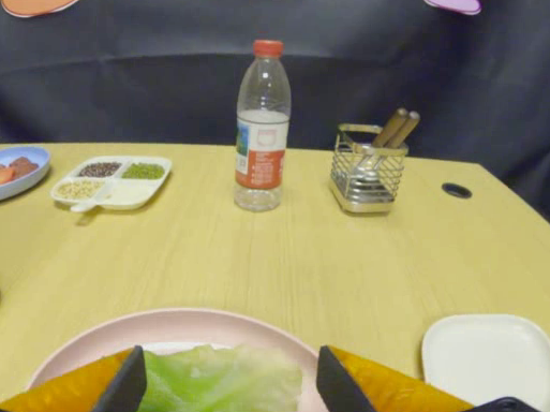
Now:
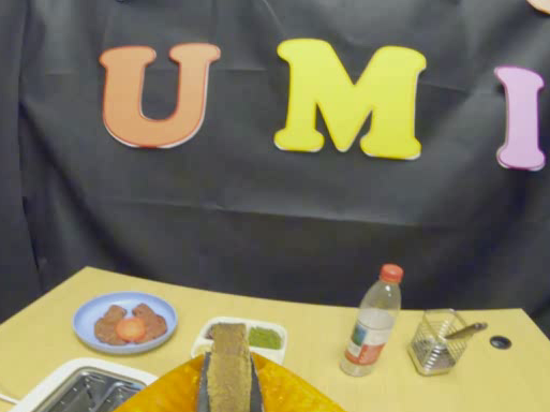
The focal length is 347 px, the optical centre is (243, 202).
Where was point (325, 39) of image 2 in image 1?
out of view
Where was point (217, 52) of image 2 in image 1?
out of view
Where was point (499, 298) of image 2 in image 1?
[449, 156]
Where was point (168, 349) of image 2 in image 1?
[35, 194]
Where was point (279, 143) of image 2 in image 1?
out of view
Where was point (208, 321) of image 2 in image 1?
[85, 162]
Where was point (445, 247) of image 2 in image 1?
[373, 90]
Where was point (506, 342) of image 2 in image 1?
[465, 192]
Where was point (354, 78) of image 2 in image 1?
out of view
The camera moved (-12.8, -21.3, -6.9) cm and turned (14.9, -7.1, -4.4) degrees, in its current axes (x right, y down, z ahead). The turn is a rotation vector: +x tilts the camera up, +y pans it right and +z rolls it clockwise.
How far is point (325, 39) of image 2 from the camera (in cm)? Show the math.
In image 1: out of view, so can't triangulate
Depth by eye ≈ 73.6 cm
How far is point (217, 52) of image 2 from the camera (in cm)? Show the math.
In image 1: out of view, so can't triangulate
Depth by eye ≈ 79.0 cm
